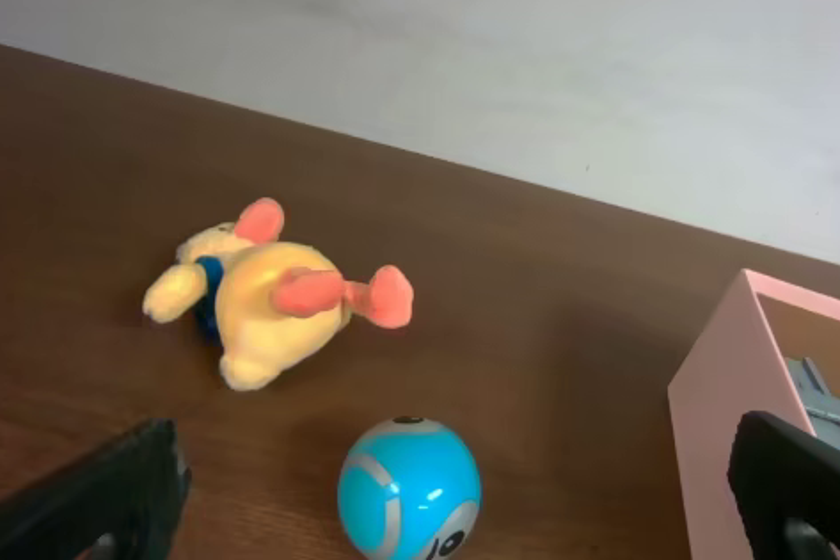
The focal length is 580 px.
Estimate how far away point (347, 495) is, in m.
0.223
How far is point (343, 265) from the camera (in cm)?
41.2
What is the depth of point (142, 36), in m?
0.562
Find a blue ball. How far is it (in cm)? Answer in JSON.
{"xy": [409, 477], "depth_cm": 21.6}
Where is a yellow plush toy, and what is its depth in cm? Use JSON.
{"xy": [267, 292], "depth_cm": 27.7}
